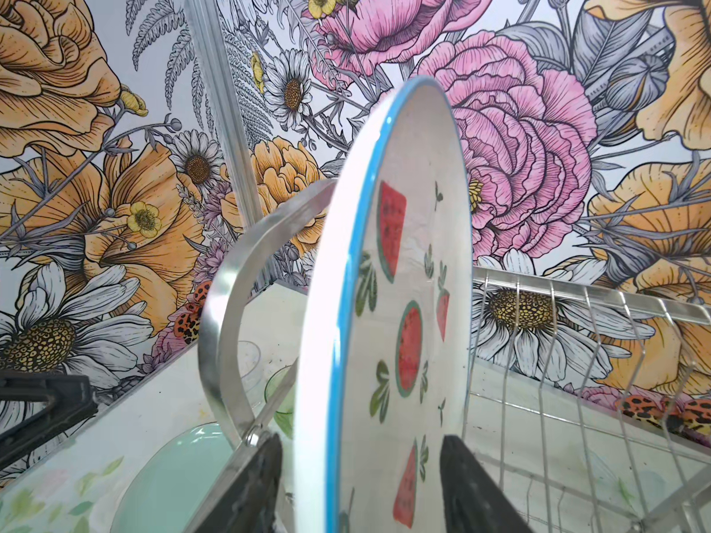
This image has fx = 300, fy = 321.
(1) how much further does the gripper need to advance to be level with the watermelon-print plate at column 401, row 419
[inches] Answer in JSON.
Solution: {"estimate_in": 1.4}
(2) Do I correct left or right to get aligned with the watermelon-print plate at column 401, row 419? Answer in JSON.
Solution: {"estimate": "right"}
